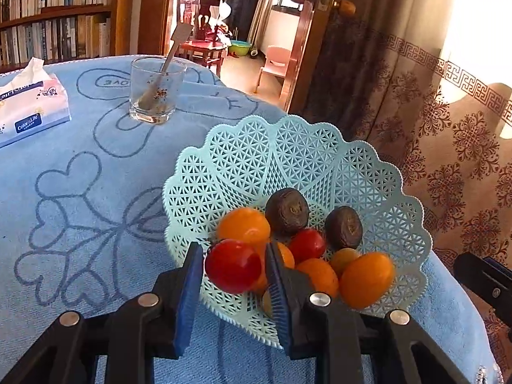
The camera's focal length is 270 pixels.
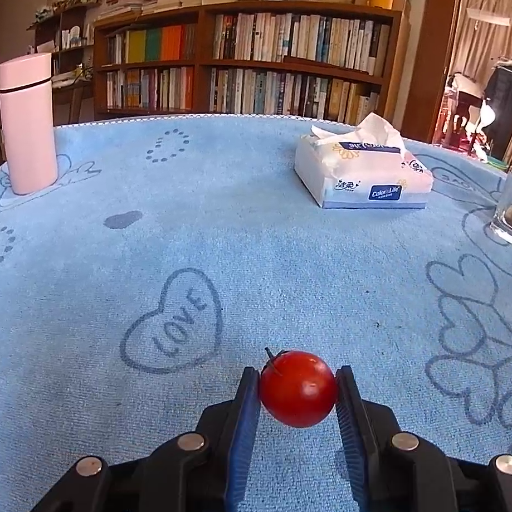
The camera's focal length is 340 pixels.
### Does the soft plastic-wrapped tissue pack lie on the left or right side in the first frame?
Left

